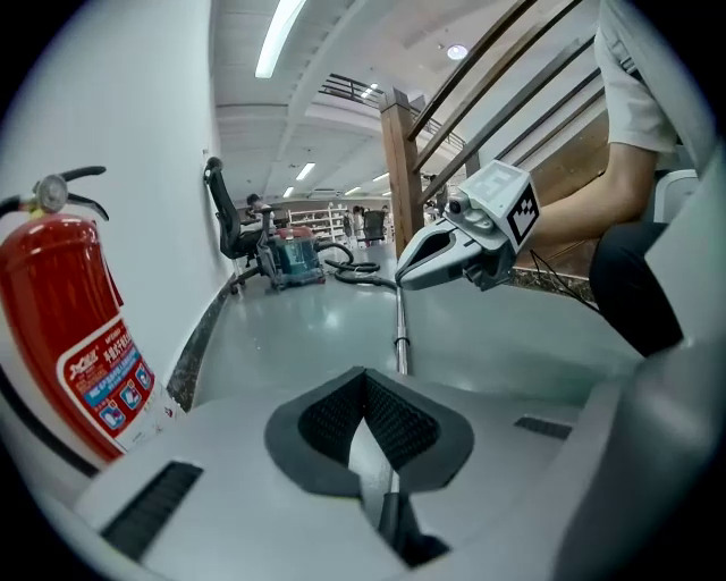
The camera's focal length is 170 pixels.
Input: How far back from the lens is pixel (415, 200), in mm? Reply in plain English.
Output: Pixel (415, 200) lies at roughly 1026 millimeters from the camera.
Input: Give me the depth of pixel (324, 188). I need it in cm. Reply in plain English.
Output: The camera sees pixel (324, 188) at a depth of 553.4 centimeters.
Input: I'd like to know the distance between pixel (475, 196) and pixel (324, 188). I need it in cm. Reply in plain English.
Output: The actual distance between pixel (475, 196) and pixel (324, 188) is close to 652.3 centimeters.
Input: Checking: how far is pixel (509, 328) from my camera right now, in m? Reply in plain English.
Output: In camera coordinates, pixel (509, 328) has a depth of 0.460 meters.
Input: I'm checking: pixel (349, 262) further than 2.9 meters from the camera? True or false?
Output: False.
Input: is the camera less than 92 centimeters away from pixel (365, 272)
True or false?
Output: False.
